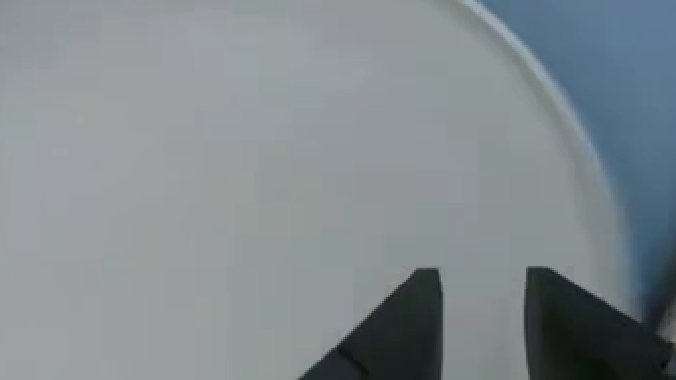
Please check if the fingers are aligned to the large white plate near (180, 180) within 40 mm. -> No.
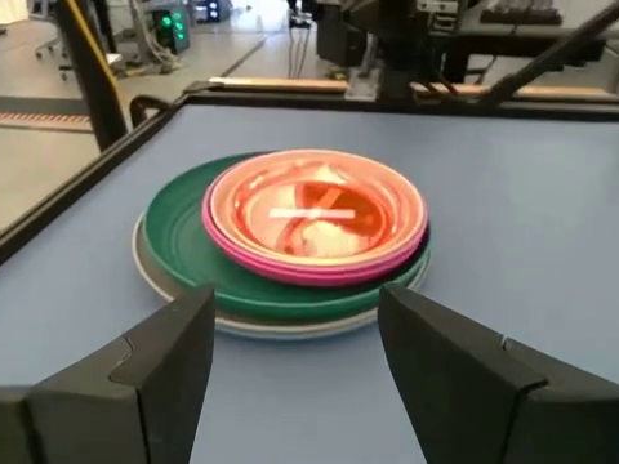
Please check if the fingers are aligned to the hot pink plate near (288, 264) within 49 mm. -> No.
